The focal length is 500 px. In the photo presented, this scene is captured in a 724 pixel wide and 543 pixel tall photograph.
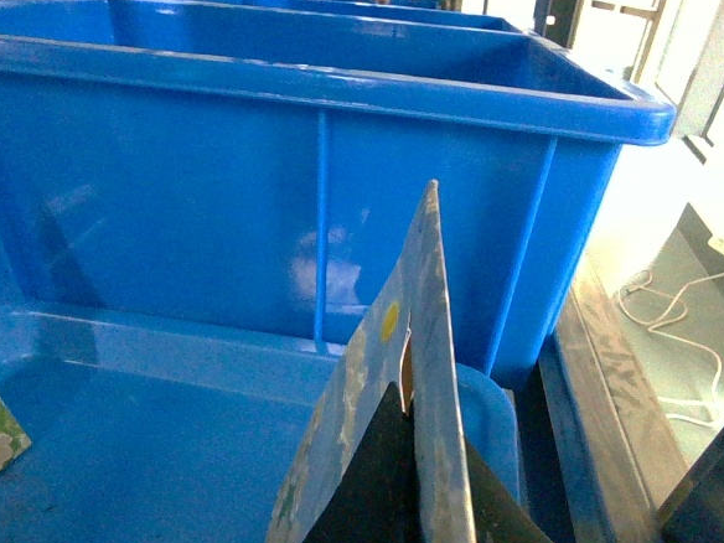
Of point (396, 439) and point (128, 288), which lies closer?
point (396, 439)

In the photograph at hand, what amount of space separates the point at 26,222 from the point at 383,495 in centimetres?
29.1

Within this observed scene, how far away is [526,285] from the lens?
0.250 meters

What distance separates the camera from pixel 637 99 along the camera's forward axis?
21.2 cm

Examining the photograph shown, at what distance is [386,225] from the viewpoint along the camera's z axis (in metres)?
0.242

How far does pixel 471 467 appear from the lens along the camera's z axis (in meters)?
0.072

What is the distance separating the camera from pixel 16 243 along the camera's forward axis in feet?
0.942

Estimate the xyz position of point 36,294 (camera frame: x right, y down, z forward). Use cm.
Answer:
(-20.1, 1.4, 30.6)

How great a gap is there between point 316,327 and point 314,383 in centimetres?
3.2

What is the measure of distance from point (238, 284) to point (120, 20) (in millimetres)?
451

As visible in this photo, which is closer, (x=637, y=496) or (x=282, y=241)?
(x=637, y=496)

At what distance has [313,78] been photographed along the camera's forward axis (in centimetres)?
21.0

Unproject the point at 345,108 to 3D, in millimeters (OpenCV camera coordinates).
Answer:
(-7, -69, 211)

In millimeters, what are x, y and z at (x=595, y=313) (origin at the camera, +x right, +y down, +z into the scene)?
(161, 29, 341)

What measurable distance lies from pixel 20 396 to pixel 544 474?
29.3 cm

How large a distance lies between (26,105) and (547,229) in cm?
25.5

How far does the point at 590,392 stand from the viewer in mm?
262

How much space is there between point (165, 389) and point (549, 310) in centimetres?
22.1

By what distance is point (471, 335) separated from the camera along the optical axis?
0.880 feet

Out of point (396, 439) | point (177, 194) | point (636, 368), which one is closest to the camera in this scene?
point (396, 439)

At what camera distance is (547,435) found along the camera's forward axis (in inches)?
10.55

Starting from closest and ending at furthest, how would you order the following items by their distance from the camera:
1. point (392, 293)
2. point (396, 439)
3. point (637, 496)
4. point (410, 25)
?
point (396, 439) → point (392, 293) → point (637, 496) → point (410, 25)
